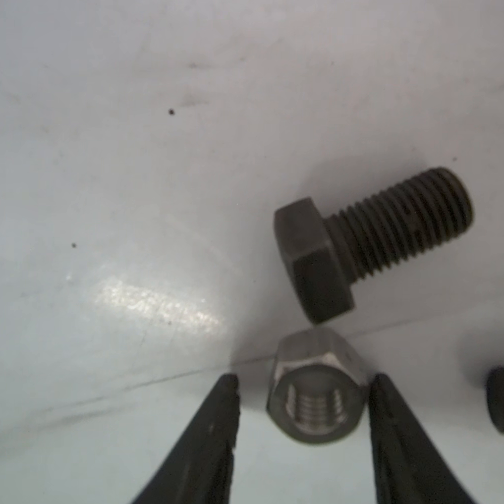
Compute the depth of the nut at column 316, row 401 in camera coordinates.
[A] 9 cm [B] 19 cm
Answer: A
